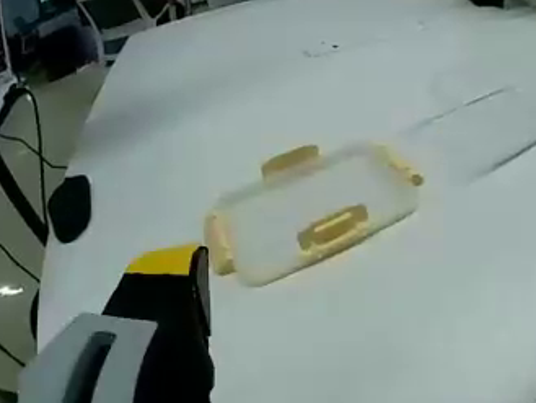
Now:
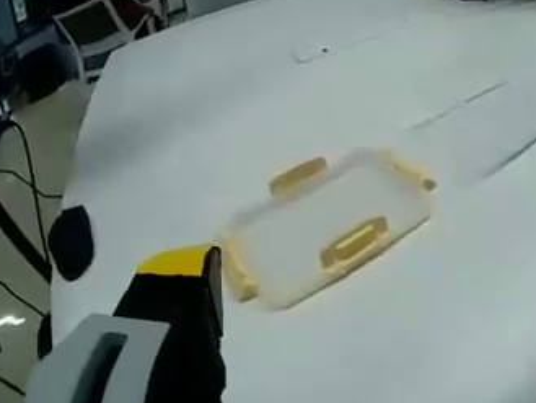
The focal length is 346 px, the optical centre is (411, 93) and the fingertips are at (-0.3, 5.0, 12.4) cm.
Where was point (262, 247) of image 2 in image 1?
[246, 226]
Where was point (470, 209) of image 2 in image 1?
[459, 206]
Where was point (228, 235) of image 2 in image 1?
[215, 213]
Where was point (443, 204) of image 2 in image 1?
[430, 200]
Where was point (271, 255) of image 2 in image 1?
[253, 234]
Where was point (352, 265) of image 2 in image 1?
[331, 249]
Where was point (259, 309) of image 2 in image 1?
[237, 283]
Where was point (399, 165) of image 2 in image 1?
[391, 160]
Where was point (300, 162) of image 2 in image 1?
[293, 147]
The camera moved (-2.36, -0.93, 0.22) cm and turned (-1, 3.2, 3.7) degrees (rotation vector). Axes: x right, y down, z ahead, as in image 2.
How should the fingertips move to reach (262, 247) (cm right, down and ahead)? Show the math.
Match in image 1: (246, 226)
Lens distortion: significant, but it mostly cancels in the depth
Corrected for the turn = (246, 226) rotated by (1, -3.2, -3.7) degrees = (232, 234)
Shift in x = 232 - 262 = -30 px
Pixels from centre = 232 - 411 = -179 px
Depth = (focal length · move right - pixels from centre · move ahead) / shift = (346 · (-2.36) - (-179) · 0.22) / (-30) = (-816.56 - (-39.38)) / (-30) = -777.18 / (-30) = 25.9 cm
Right of the camera ≈ -12.9 cm
Down from the camera ≈ 13.3 cm
From the fingertips = (right, down, depth) - fingertips = (-12.9, 13.3, 25.9) - (-0.3, 5.0, 12.4) = (-12.6, 8.3, 13.5) cm
If I closed now, would that point be between the fingertips? no
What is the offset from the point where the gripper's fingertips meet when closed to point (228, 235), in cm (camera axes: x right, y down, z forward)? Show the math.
Match in image 1: (215, 213)
Lens distortion: too large to triangulate
Estimated depth ≈ 26.5 cm
Right of the camera ≈ -16.7 cm
Down from the camera ≈ 13.0 cm
From the fingertips = (right, down, depth) - fingertips = (-16.7, 13.0, 26.5) - (-0.3, 5.0, 12.4) = (-16.4, 8.0, 14.1) cm
If I closed now, would that point be between the fingertips? no
